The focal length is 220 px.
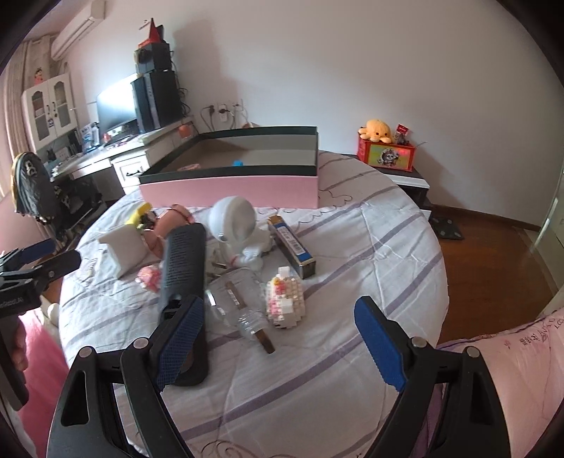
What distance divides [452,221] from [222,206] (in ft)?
6.024

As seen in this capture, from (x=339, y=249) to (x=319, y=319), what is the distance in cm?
8.2

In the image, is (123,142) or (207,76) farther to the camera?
(207,76)

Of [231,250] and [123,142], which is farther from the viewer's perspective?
[123,142]

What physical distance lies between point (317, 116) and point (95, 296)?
1381 millimetres

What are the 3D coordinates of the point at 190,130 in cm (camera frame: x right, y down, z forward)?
(-51.3, -65.4, 108.5)

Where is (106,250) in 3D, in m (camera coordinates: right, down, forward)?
(-0.246, 0.013, 0.242)

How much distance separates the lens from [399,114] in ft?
3.441

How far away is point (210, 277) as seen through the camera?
196 millimetres

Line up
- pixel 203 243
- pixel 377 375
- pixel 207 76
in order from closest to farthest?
pixel 377 375
pixel 203 243
pixel 207 76

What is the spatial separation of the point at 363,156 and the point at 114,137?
1862 mm

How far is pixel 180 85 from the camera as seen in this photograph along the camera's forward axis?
3.593ft

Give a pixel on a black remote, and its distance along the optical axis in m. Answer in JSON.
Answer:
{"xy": [183, 260], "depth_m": 0.179}

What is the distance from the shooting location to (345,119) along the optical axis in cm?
115.9

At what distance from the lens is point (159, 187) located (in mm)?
293

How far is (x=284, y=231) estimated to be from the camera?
0.718 ft

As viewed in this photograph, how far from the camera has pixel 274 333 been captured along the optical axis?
0.505 feet

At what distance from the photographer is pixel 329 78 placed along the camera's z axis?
0.999 metres
